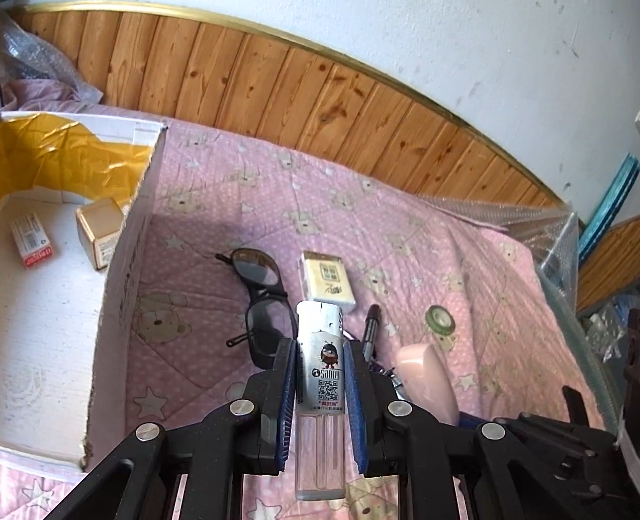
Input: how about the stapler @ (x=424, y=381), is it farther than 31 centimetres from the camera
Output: No.
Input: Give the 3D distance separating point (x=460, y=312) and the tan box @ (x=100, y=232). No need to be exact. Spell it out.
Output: Forty-seven centimetres.
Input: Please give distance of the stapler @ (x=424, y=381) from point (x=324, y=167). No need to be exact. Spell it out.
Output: Fifty-four centimetres.
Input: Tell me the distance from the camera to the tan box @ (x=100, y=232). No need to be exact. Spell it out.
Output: Twenty-three centimetres.
